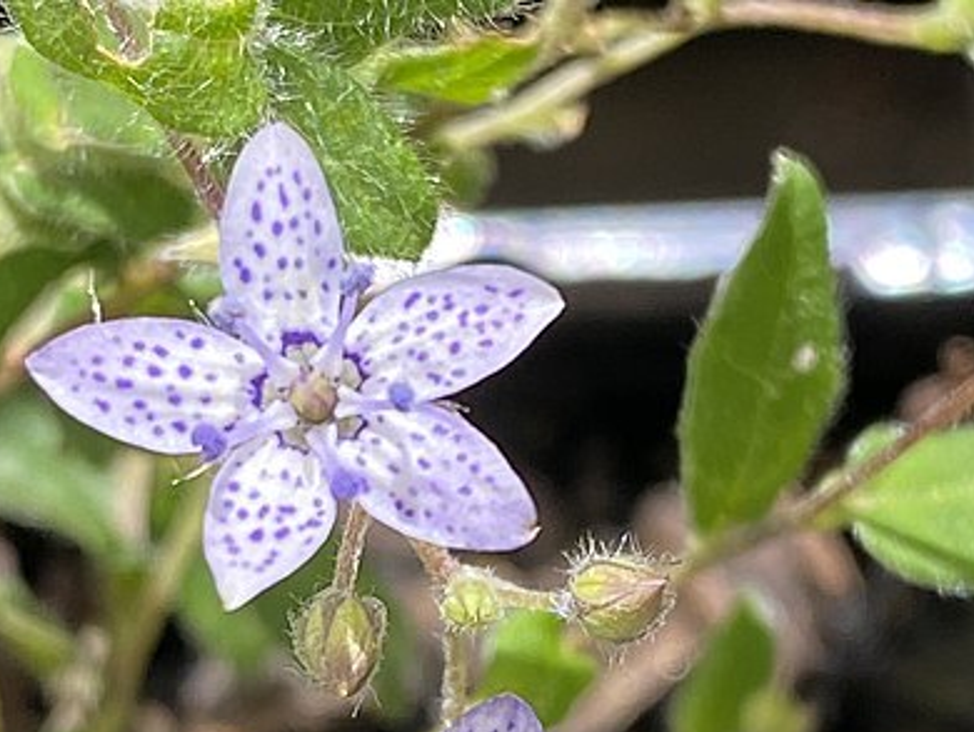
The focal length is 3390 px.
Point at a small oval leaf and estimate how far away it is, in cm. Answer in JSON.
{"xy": [765, 363], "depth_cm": 10.1}
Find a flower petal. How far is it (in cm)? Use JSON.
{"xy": [148, 380], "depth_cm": 8.7}
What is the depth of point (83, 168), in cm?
9.9
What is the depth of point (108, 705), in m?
0.125
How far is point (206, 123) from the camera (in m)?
0.085
